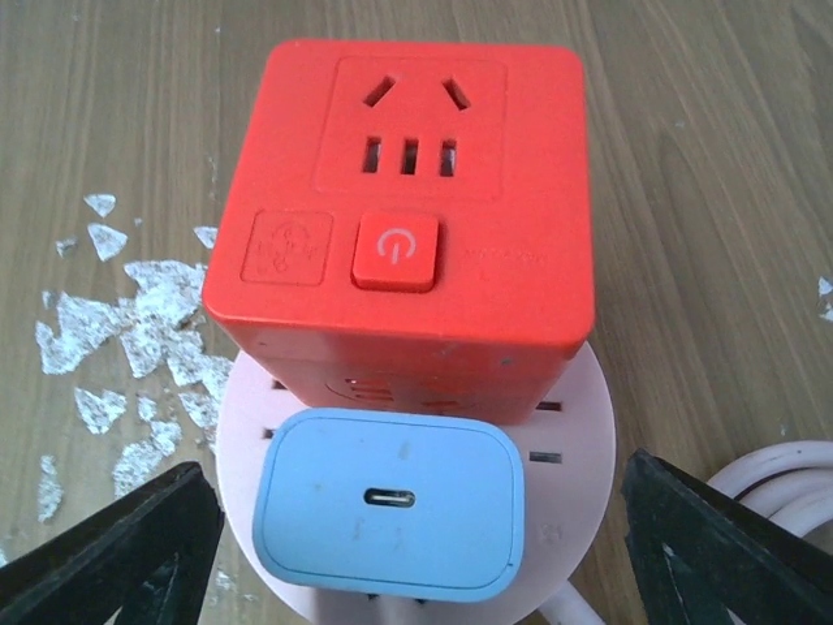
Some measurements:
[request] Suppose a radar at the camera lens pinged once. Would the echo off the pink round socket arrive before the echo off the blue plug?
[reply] no
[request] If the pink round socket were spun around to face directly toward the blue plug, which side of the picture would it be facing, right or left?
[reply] left
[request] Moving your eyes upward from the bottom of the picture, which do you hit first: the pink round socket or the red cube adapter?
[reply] the pink round socket
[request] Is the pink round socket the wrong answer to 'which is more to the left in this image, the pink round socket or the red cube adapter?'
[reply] yes
